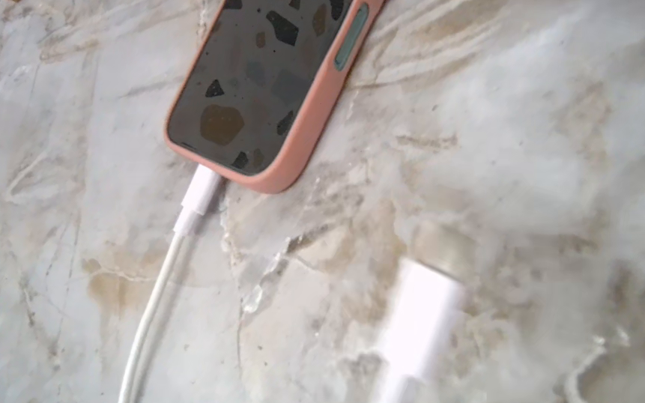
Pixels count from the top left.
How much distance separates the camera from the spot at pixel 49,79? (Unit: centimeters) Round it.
32cm or so.

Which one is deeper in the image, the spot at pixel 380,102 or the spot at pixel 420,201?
The spot at pixel 380,102 is the more distant one.

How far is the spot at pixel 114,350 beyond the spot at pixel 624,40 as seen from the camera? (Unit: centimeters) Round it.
7cm behind.

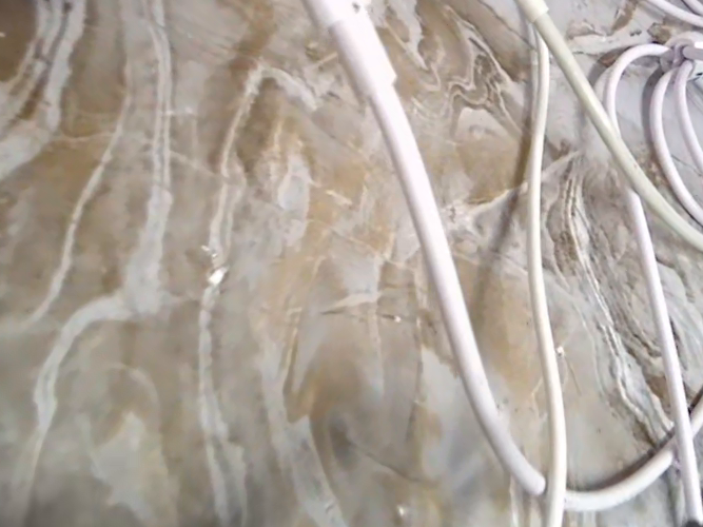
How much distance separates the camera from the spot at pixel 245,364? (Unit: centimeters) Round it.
14cm or so.

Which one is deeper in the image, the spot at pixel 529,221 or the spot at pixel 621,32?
The spot at pixel 621,32 is the more distant one.

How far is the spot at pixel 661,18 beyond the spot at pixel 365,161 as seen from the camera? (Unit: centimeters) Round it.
9cm behind.

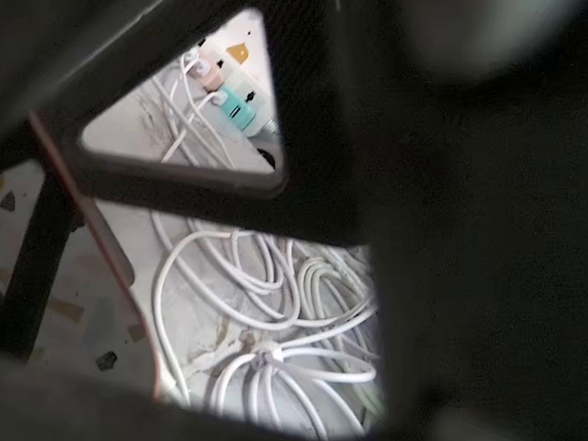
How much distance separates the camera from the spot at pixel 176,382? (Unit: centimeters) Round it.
23cm or so.

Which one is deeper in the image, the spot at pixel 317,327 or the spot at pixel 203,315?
The spot at pixel 317,327 is the more distant one.

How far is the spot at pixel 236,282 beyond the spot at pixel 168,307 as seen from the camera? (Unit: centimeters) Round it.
7cm behind.

